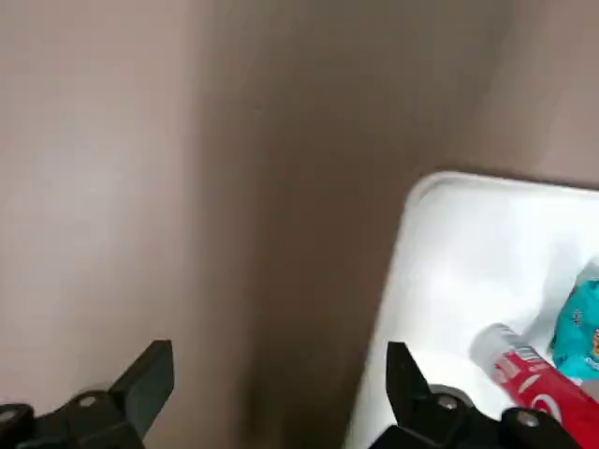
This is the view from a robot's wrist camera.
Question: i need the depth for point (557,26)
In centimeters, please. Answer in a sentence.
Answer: Point (557,26) lies at roughly 26.4 cm from the camera.

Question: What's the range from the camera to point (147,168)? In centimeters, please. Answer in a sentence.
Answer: The z-distance from the camera to point (147,168) is 25.0 cm.

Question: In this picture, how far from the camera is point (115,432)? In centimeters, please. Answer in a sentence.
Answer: Along the camera's viewing axis, point (115,432) is 7.8 cm out.

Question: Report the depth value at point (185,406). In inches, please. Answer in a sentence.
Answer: Point (185,406) lies at roughly 12.9 in from the camera.

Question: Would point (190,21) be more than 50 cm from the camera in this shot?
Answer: no

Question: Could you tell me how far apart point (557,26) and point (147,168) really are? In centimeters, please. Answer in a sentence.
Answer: The Euclidean distance from point (557,26) to point (147,168) measures 31.3 cm.

